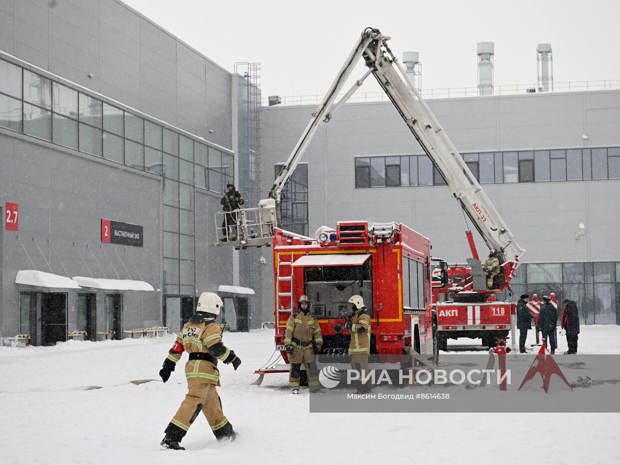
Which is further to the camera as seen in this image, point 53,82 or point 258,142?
point 258,142

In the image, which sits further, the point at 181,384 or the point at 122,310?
the point at 122,310

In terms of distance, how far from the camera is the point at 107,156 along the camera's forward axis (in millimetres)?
36807

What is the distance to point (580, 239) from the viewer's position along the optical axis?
4998 centimetres

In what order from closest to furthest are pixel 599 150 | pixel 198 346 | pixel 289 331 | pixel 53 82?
pixel 198 346 → pixel 289 331 → pixel 53 82 → pixel 599 150

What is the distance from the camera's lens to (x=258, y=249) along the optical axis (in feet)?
171

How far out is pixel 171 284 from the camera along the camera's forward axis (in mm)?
41871

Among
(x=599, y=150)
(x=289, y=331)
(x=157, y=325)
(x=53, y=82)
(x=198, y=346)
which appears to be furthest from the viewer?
(x=599, y=150)

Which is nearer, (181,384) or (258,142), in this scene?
(181,384)

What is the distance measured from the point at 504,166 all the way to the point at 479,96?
4660mm

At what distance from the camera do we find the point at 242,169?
51.7 m

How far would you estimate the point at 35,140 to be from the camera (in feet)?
103

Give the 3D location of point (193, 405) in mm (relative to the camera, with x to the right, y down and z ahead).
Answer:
(-1255, 1862, 8788)

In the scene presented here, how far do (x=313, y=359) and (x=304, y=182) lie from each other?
39127mm

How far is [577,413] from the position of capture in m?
11.2

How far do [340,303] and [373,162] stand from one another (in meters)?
37.0

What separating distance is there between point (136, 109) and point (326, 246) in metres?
26.5

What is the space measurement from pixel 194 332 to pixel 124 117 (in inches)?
1221

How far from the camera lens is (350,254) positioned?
14993 millimetres

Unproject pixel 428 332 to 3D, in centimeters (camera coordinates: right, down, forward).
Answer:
(265, 224, 1836)

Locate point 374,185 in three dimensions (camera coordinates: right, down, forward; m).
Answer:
(4.07, -2.97, 51.97)

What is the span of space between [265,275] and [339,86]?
2997 cm

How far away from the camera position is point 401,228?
15228 millimetres
